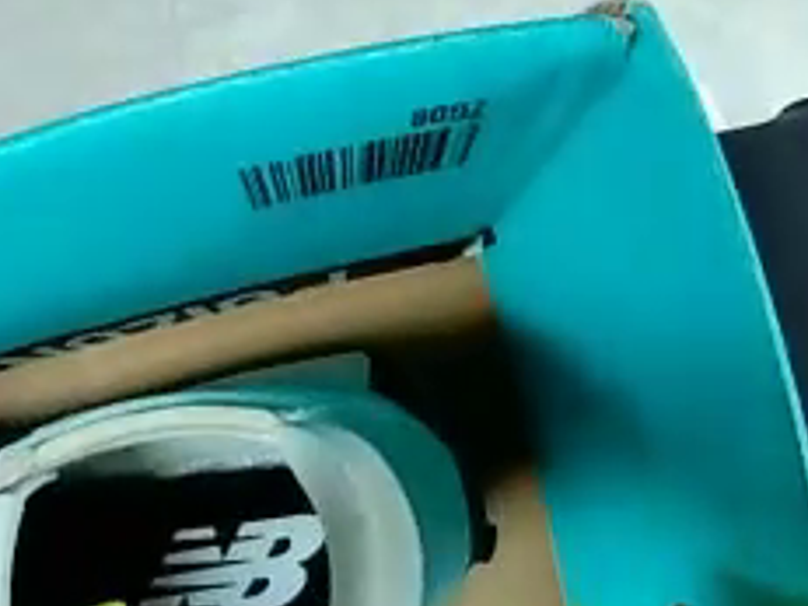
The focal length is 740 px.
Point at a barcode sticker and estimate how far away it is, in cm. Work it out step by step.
Location: (424, 152)
Endpoints: (247, 196), (476, 132)
Size in pixels = √((476 − 247)² + (196 − 132)²) = 238 px
Physical size ≈ 4.2 cm
Depth = focal length × physical size / size in pixels = 740 × 4.2 / 238 = 13.1 cm
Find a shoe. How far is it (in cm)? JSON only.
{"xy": [274, 537], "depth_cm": 18.7}
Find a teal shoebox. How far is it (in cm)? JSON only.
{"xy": [540, 145], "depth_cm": 13.9}
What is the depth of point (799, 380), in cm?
25.7
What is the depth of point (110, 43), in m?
1.055
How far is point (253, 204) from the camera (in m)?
0.134
